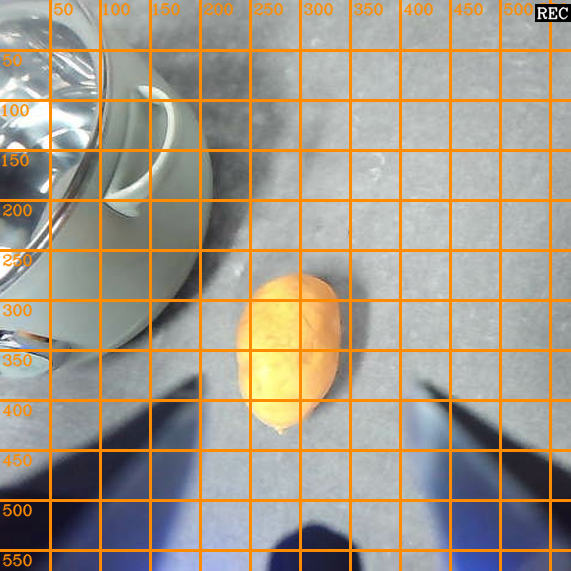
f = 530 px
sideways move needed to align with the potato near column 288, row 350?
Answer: left 1.0 cm
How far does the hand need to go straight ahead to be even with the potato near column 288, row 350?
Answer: 15.2 cm
